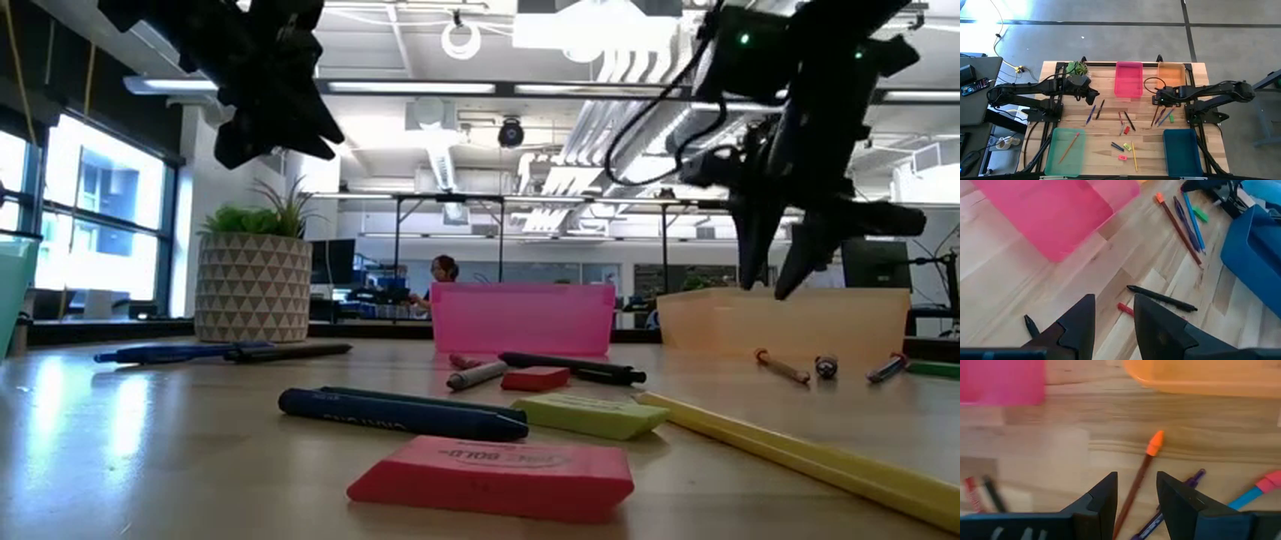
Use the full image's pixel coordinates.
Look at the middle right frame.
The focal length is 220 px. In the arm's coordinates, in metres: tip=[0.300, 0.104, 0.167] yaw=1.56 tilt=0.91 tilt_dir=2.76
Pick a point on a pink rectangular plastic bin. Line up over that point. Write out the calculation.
Pink rectangular plastic bin: pixel (1041, 189)
Spot straight below the gripper: (1040, 349)
Gap right in the image ≈ -0.028 m
Gap up in the image ≈ 0.231 m
Image right, in the arm's axes = (cos(yaw), sin(yaw)) = (cos(1.56), sin(1.56)) = (0.011, 1.000)
Image up, in the arm's axes = (-sin(yaw), cos(yaw)) = (-1.000, 0.011)
Move = gap right × image right + gap up × image up = -0.028 × (0.011, 1.000) + 0.231 × (-1.000, 0.011) = (-0.231, -0.025) m
Goal = tip + move = (0.300, 0.104) + (-0.231, -0.025) = (0.069, 0.079) m
Distance to move = √((-0.231)² + (-0.025)²) = 0.232 m
Lined up to begin with (within 0.02 m)? 0.232 ≥ 0.02, so no
